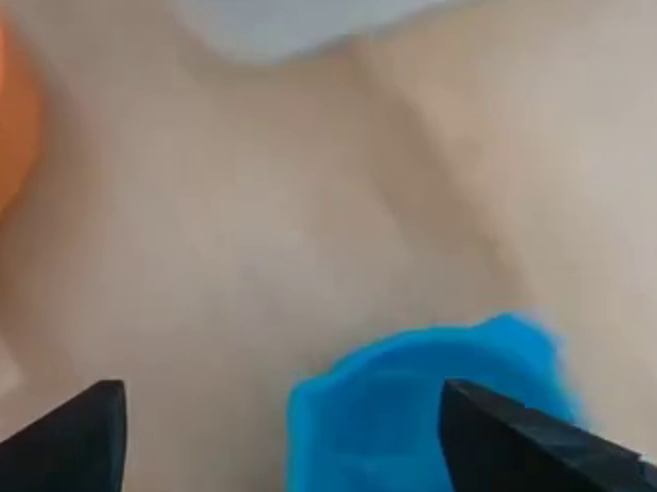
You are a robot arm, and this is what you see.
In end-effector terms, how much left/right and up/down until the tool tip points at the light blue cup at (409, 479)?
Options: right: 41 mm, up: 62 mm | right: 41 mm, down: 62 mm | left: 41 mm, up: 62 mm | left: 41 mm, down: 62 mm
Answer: right: 41 mm, down: 62 mm
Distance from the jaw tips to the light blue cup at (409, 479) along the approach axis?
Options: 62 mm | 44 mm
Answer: 62 mm
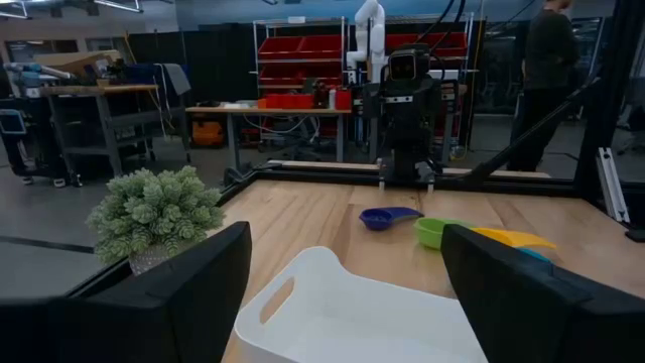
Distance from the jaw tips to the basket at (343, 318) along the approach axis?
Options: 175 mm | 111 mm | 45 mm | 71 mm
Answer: 175 mm
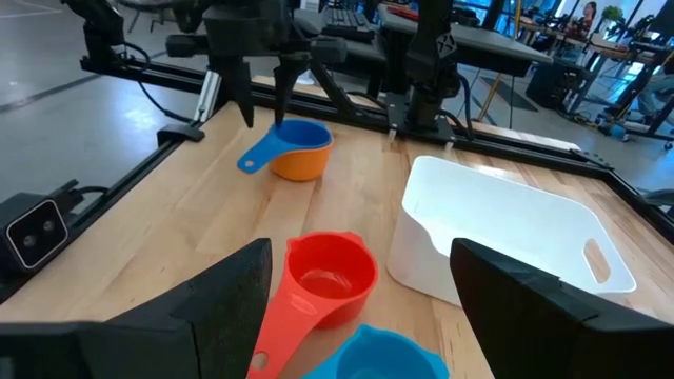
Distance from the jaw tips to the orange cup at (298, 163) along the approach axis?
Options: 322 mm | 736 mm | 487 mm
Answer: 322 mm
